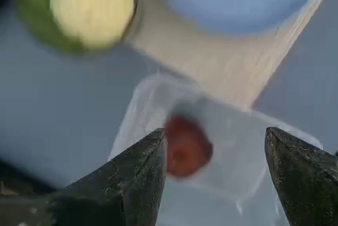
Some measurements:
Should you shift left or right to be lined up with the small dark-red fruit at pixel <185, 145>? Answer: left
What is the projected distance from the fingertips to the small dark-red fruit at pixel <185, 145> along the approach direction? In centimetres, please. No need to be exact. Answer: 14
